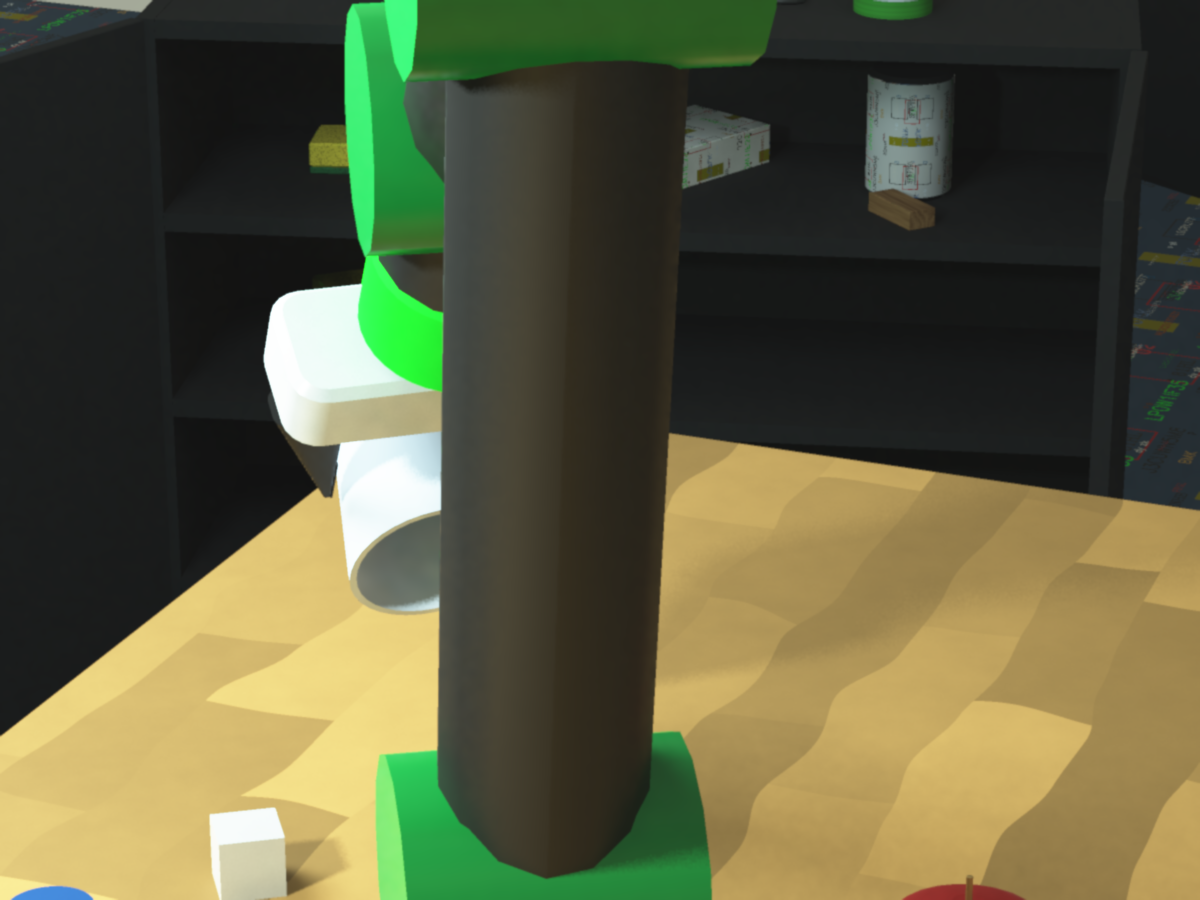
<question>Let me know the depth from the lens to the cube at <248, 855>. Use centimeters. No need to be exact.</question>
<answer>142cm</answer>
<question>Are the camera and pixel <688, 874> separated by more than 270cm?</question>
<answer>No</answer>
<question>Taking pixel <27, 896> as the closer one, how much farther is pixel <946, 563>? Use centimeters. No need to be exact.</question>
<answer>56cm</answer>
